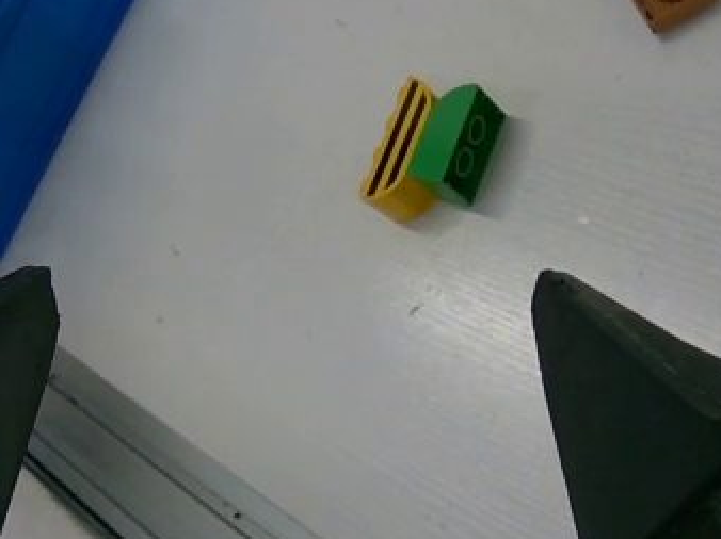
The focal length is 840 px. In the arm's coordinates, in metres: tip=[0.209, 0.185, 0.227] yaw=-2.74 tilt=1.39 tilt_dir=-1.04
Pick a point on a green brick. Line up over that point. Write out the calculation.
Green brick: pixel (463, 126)
Going straight down, the gripper lands at: (643, 459)
Error right in the image ≈ -0.044 m
Error up in the image ≈ 0.139 m
Image right, in the arm's axes = (cos(yaw), sin(yaw)) = (cos(-2.74), sin(-2.74)) = (-0.920, -0.391)
Image up, in the arm's axes = (-sin(yaw), cos(yaw)) = (0.391, -0.920)
Move = error right * image right + error up * image up = -0.044 * (-0.920, -0.391) + 0.139 * (0.391, -0.920) = (0.095, -0.111) m
Target = tip + move = (0.209, 0.185) + (0.095, -0.111) = (0.304, 0.074) m
Length of the move = sqrt(0.095^2 + (-0.111)^2) = 0.146 m
Lined up before the move (within 0.02 m)? 0.146 >= 0.02, so no
